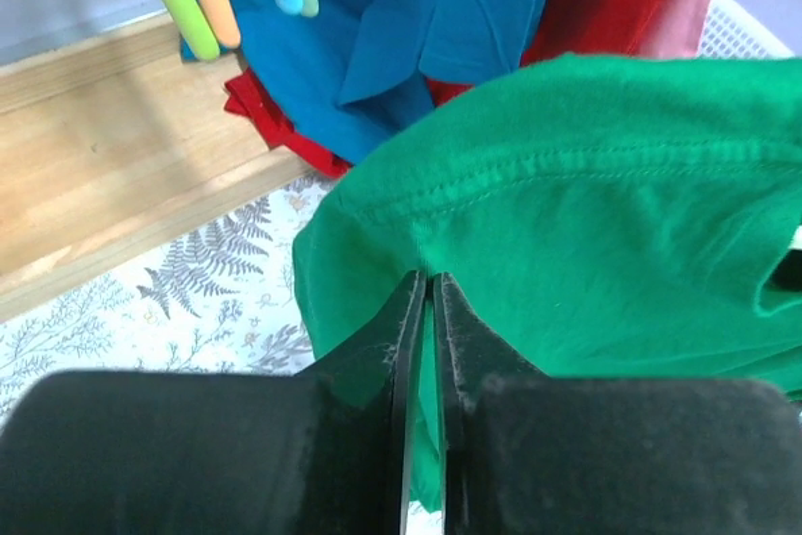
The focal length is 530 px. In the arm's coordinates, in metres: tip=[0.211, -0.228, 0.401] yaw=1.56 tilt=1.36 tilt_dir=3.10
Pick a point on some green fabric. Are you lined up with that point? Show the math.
Green fabric: at (613, 204)
Going straight down, the gripper lands at: (349, 428)
Offset right in the image ≈ 0.053 m
Offset up in the image ≈ 0.022 m
Image right, in the arm's axes = (cos(yaw), sin(yaw)) = (cos(1.56), sin(1.56)) = (0.011, 1.000)
Image up, in the arm's axes = (-sin(yaw), cos(yaw)) = (-1.000, 0.011)
Move = offset right × image right + offset up × image up = 0.053 × (0.011, 1.000) + 0.022 × (-1.000, 0.011) = (-0.021, 0.053) m
Goal = tip + move = (0.211, -0.228) + (-0.021, 0.053) = (0.190, -0.175) m
Distance to move = √((-0.021)² + 0.053²) = 0.057 m
Lined up (within 0.02 m)? 0.057 ≥ 0.02, so no
